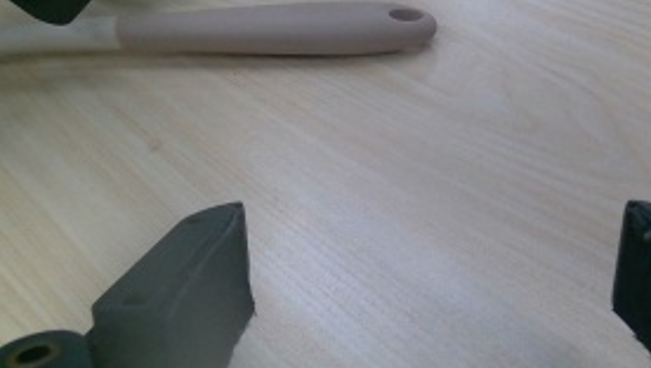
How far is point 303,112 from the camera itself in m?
0.19

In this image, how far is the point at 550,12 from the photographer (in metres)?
0.19

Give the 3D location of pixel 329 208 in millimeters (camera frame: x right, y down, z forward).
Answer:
(2, 8, 160)

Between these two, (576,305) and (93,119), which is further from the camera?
(93,119)

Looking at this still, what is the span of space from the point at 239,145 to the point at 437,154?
0.229ft

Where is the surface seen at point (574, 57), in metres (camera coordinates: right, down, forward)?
(0.088, -0.045, 0.173)

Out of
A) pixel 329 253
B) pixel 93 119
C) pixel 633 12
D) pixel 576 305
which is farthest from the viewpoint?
pixel 93 119

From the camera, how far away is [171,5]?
0.824 ft

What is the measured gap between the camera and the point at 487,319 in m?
0.13

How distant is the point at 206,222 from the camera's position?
9.4 cm

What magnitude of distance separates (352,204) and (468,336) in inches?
2.12

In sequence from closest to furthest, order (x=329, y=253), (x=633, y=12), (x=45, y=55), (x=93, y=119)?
(x=329, y=253) → (x=633, y=12) → (x=93, y=119) → (x=45, y=55)

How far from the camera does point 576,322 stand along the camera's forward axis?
12.1cm

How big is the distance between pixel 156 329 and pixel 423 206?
99 mm

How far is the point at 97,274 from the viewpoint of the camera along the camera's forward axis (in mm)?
166

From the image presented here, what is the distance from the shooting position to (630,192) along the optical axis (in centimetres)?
13.8

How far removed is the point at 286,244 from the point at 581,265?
0.08 meters

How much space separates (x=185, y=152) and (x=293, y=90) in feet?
0.15

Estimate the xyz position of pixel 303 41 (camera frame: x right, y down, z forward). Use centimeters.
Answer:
(-0.8, -5.4, 19.7)

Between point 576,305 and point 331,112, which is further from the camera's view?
point 331,112

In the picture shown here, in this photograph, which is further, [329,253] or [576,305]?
[329,253]

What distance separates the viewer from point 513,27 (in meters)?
0.19

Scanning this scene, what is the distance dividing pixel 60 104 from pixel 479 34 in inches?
6.74
